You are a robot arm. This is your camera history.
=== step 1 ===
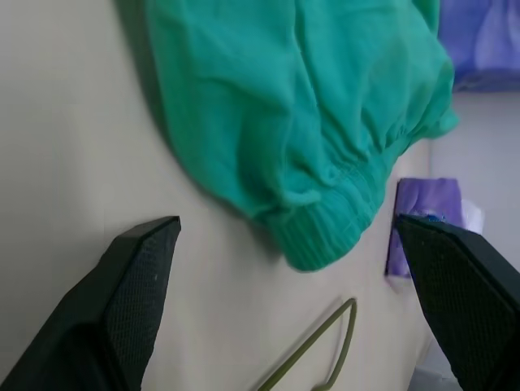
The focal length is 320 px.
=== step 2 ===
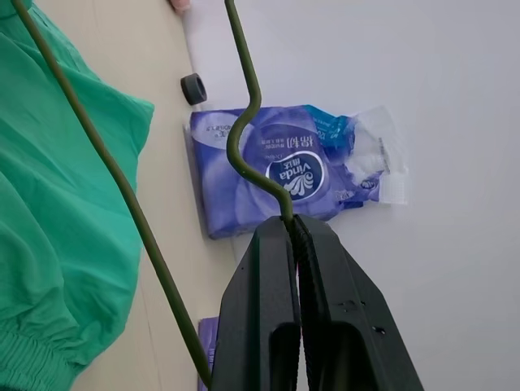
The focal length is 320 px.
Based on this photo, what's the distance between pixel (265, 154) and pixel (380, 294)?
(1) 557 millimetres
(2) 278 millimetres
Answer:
(1)
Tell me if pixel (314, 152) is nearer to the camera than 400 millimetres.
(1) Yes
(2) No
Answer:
(2)
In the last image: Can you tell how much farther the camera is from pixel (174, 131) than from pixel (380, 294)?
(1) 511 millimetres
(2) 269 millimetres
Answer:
(1)
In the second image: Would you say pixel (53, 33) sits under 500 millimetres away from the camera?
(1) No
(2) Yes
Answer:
(2)
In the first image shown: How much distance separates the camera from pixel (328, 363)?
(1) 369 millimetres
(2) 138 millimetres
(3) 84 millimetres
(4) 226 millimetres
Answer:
(4)
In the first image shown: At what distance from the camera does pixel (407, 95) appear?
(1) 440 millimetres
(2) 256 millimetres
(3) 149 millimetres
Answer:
(3)
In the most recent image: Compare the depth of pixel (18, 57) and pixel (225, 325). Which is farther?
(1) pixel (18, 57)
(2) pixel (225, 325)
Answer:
(1)
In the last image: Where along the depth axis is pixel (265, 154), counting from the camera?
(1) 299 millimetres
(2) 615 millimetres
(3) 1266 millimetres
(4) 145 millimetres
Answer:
(2)
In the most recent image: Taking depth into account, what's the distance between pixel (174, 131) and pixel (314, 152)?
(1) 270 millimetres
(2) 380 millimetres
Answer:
(1)
